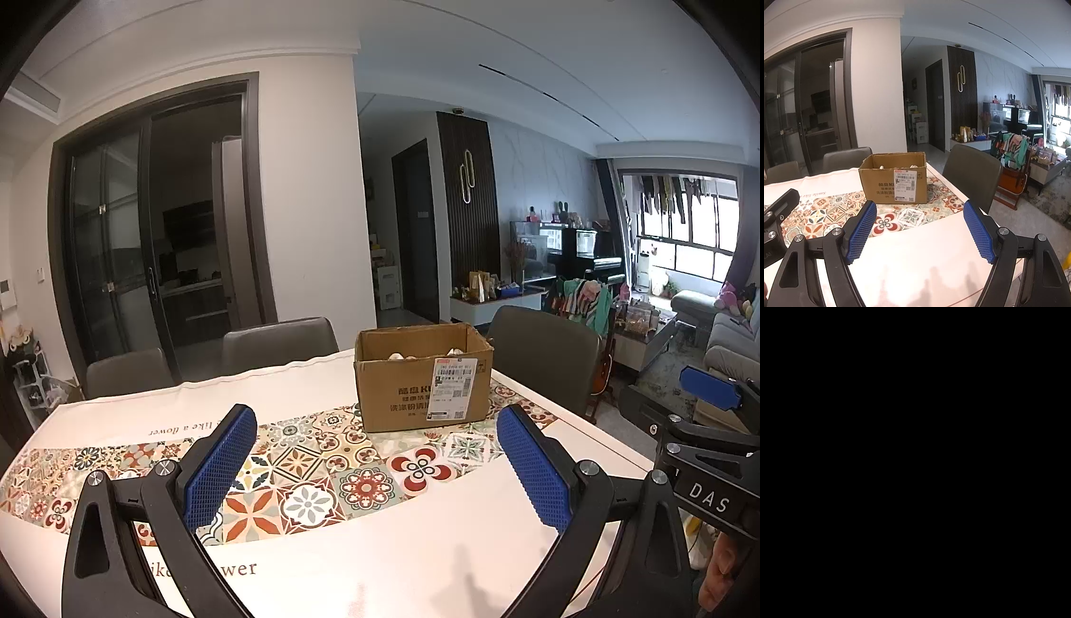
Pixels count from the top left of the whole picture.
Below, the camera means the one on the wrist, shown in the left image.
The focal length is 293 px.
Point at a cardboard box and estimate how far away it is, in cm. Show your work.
Location: (420, 380)
Endpoints: (355, 382), (490, 371)
Apparent span = √((490 − 355)² + (382 − 371)²) = 135 px
Real span ≈ 22.8 cm
Depth = focal length × real span / apparent span = 293 × 22.8 / 135 = 49.5 cm
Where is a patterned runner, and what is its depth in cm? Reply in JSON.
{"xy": [303, 480], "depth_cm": 39.9}
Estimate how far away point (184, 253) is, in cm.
304.7
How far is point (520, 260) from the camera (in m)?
2.754
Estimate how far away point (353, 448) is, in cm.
47.0
